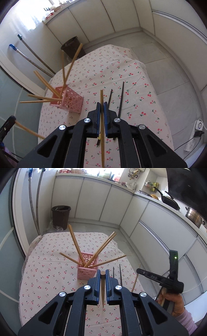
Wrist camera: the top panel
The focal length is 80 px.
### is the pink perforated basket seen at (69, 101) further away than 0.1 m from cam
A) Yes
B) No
A

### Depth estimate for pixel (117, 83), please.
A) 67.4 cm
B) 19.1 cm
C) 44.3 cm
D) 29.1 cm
D

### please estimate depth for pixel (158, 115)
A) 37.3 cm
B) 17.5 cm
B

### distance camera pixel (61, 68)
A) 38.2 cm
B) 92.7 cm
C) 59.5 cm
B

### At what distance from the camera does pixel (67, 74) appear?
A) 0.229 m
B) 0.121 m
A

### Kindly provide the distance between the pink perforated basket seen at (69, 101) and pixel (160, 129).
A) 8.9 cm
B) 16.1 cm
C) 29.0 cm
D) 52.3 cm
C

